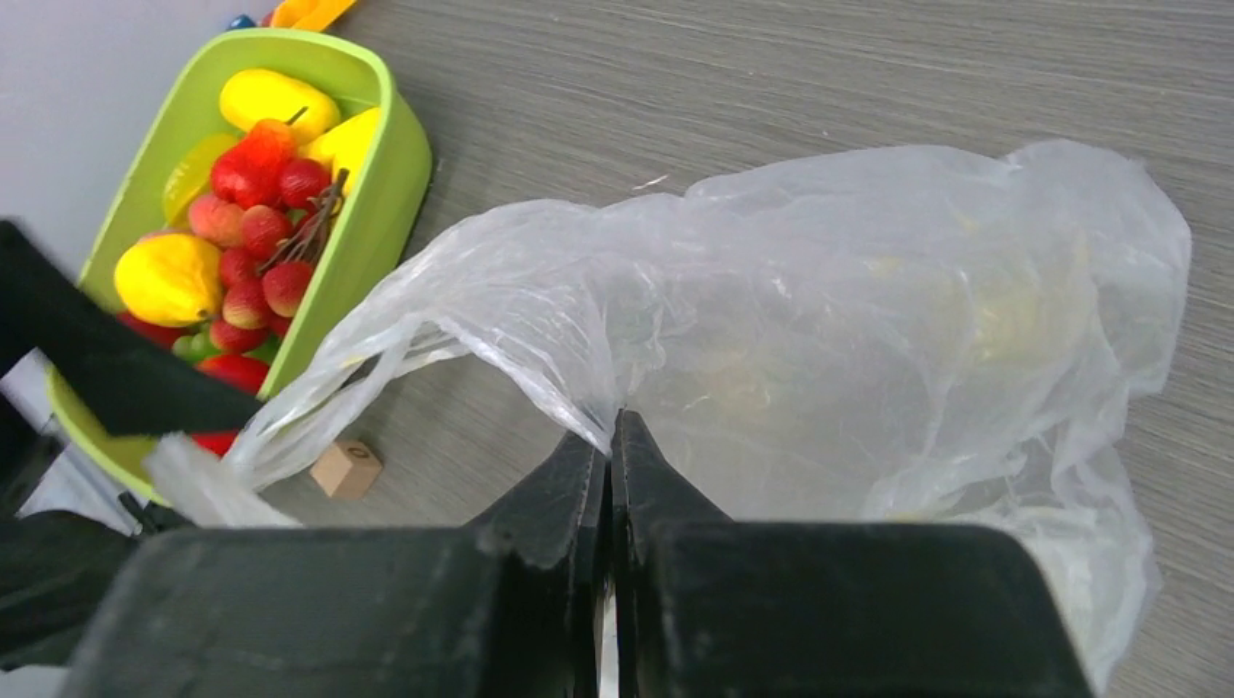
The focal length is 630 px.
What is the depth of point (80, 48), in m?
0.55
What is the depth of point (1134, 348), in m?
0.27
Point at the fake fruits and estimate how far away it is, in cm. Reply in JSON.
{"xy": [255, 233], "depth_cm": 46.1}
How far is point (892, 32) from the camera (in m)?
0.38
